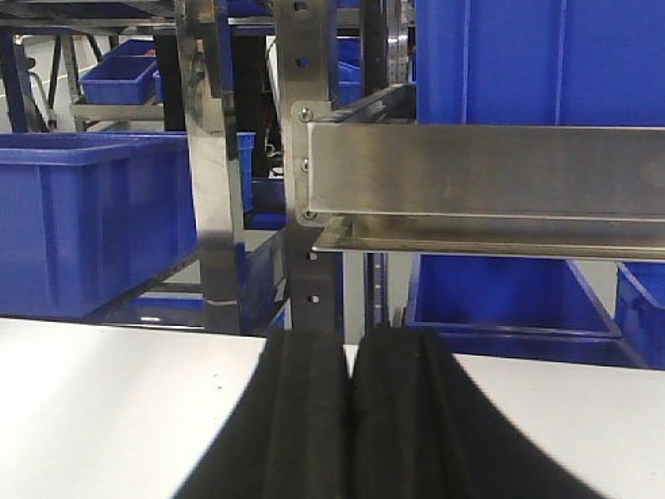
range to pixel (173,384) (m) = 0.499
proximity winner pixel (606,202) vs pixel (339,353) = pixel (339,353)
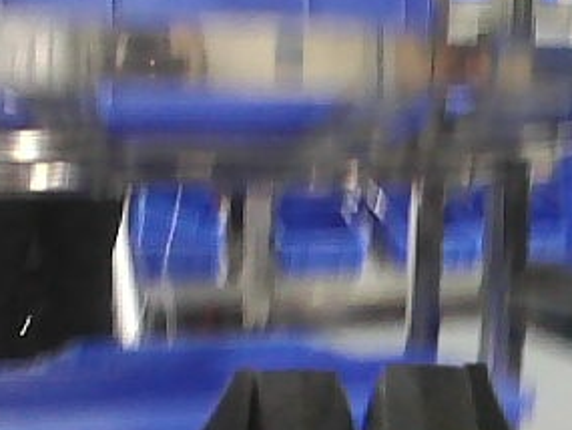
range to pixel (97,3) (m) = 0.947
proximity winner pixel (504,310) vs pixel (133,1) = pixel (133,1)
